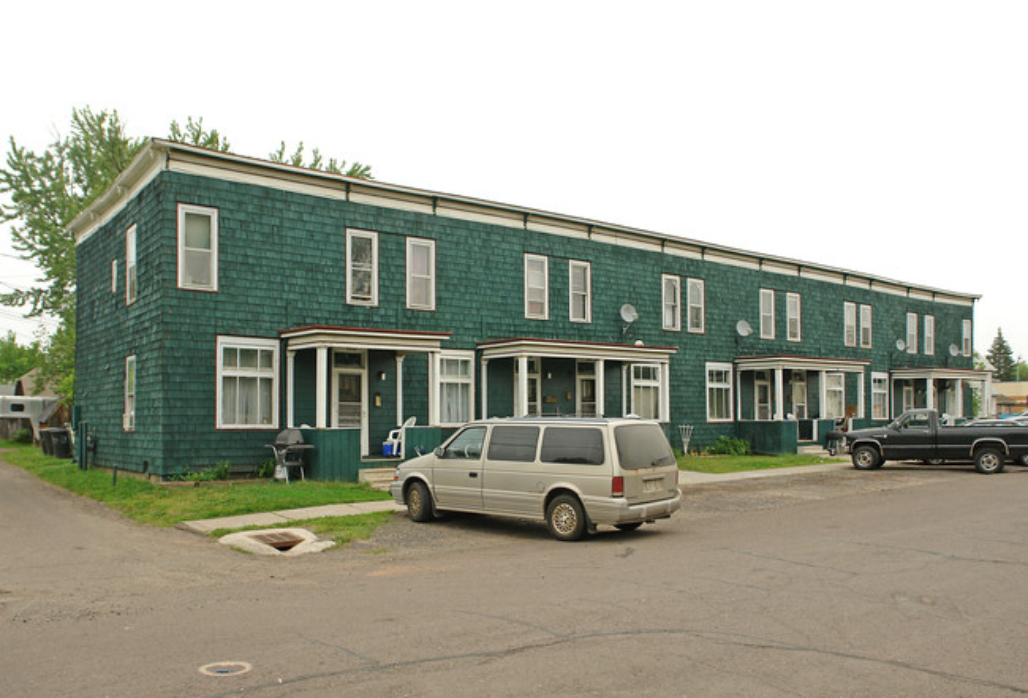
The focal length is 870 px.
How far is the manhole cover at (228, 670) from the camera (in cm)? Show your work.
Endpoints: (198, 671), (252, 667)
Real span ~ 37.2 cm
Span in pixels = sqrt((252 - 198)**2 + (671 - 667)**2) = 54 px
Distance = focal length * real span / span in pixels = 870 * 37.2 / 54 = 599.3 cm
